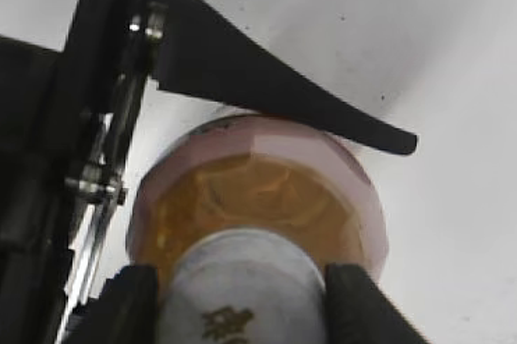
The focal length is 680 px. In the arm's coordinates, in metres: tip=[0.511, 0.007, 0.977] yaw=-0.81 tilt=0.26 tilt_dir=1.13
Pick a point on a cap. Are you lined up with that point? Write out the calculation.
Cap: pixel (240, 329)
Going straight down, the gripper lands at: (243, 319)
Offset right in the image ~ 0.001 m
Offset up in the image ~ 0.005 m
Image right, in the arm's axes = (cos(yaw), sin(yaw)) = (cos(-0.81), sin(-0.81)) = (0.689, -0.724)
Image up, in the arm's axes = (-sin(yaw), cos(yaw)) = (0.724, 0.689)
Move = offset right * image right + offset up * image up = 0.001 * (0.689, -0.724) + 0.005 * (0.724, 0.689) = (0.004, 0.003) m
Target = tip + move = (0.511, 0.007) + (0.004, 0.003) = (0.515, 0.010) m
Distance to move = sqrt(0.004**2 + 0.003**2) = 0.005 m
Lined up (within 0.02 m)? 0.005 < 0.02, so yes
